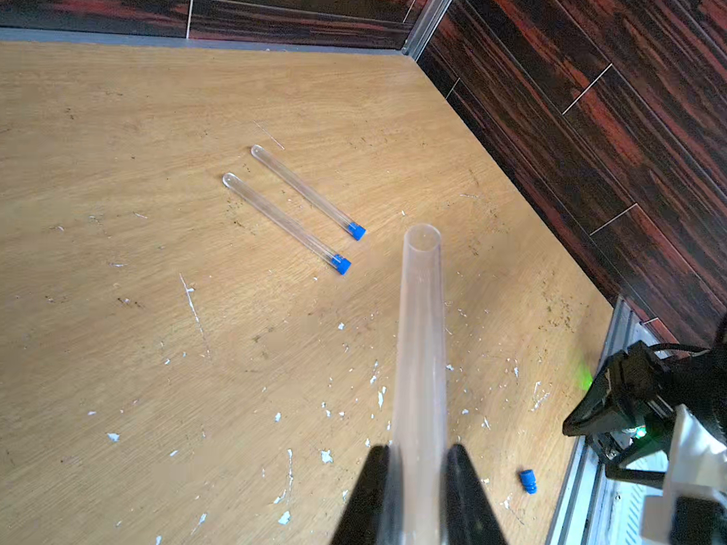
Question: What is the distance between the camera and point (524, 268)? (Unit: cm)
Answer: 59.6 centimeters

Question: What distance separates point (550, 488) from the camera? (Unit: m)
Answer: 0.397 meters

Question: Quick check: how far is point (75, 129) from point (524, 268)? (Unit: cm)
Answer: 61.5 centimeters

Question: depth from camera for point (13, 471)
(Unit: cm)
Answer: 23.8 centimeters

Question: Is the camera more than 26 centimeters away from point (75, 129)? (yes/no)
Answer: yes

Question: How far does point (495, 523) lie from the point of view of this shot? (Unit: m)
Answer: 0.061 meters

